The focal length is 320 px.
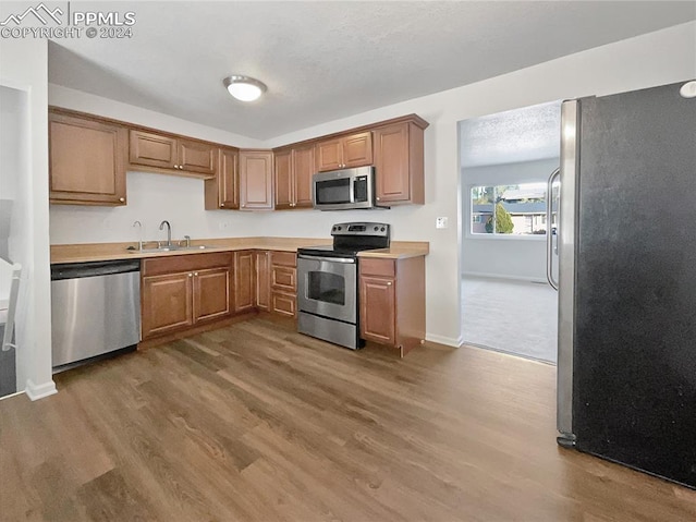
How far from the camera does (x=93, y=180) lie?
293 centimetres

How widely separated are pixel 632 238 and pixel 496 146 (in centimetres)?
420

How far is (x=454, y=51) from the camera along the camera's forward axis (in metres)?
2.37

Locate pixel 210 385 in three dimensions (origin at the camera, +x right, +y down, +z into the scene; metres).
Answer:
(-1.00, 0.91, 2.37)

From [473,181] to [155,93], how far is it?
6.23 m

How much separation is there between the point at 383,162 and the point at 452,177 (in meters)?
0.67

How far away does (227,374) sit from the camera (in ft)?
8.35

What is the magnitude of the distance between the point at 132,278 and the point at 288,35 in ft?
7.90

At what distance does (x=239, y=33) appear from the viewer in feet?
6.91

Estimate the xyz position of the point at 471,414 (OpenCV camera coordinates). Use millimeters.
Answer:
(756, 943, 1996)

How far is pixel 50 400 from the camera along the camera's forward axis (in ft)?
7.06

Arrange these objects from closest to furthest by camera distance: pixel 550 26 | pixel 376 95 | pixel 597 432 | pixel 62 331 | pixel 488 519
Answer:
pixel 488 519 → pixel 597 432 → pixel 550 26 → pixel 62 331 → pixel 376 95

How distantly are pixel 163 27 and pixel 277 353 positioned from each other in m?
2.55

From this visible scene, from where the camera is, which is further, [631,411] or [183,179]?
[183,179]

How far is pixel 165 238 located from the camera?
3.84 metres

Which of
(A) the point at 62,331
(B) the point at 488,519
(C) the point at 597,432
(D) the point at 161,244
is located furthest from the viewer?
(D) the point at 161,244

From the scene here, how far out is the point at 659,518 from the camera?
1.26m

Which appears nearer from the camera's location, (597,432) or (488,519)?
(488,519)

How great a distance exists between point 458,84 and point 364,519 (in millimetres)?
3230

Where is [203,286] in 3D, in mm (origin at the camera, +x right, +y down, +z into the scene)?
(-1590, 274, 3558)

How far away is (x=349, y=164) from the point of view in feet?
11.3

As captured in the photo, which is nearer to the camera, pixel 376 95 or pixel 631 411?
pixel 631 411

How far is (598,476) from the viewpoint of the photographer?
1.48 m
